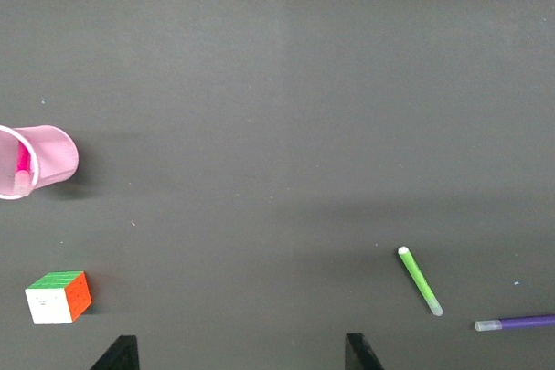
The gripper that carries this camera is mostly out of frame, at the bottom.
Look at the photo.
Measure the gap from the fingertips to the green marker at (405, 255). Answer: 43 cm
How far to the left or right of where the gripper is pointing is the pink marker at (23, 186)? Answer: left 30 cm
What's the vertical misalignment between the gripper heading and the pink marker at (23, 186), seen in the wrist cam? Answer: up 8 cm
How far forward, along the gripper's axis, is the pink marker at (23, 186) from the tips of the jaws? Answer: 29 cm
